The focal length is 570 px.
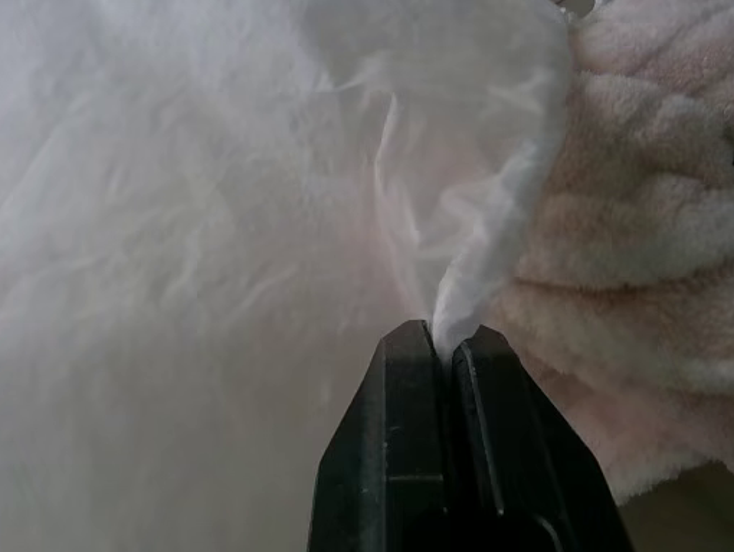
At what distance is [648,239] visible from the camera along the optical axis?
4.36 inches

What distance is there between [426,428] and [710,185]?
3.46 inches

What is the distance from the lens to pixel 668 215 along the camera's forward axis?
112 mm

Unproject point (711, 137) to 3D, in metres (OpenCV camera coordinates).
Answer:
(0.071, -0.028, 0.115)

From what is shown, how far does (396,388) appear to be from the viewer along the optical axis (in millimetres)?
73

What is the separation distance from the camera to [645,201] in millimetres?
115

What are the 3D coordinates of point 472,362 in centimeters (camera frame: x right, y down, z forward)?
(1.4, 1.2, 7.6)

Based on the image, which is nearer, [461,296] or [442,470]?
[442,470]

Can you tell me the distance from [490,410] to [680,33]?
0.105m

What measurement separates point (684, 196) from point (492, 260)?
0.052 m

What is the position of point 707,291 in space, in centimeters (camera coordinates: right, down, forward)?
(6.6, 0.3, 10.7)

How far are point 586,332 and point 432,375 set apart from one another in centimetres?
5.3

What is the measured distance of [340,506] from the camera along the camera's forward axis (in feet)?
0.197

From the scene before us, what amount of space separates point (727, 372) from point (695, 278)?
0.74 inches

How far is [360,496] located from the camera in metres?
0.060

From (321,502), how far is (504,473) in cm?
2.0

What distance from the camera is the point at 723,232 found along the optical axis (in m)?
0.107

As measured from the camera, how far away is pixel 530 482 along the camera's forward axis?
0.195 ft

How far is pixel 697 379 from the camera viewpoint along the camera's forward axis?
10.5 centimetres
